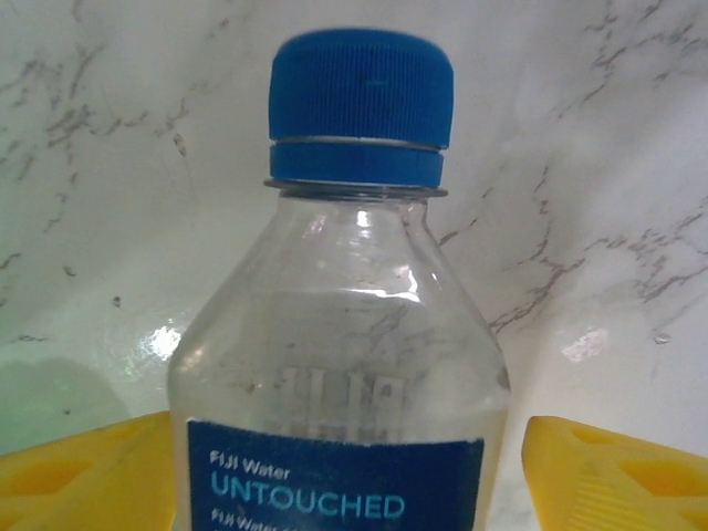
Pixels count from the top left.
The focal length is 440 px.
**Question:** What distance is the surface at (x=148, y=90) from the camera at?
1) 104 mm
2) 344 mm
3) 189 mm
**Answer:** 1

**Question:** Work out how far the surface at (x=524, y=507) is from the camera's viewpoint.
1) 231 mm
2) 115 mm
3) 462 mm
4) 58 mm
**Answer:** 2

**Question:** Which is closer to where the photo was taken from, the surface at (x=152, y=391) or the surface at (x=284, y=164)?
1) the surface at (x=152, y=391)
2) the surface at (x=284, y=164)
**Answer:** 2

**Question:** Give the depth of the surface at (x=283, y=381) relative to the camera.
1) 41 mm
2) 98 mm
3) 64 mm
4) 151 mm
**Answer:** 3

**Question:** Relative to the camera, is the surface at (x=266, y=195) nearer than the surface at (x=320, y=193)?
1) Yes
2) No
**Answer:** 2

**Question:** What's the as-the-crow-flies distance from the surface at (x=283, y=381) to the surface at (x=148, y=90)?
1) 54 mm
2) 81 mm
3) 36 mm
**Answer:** 2

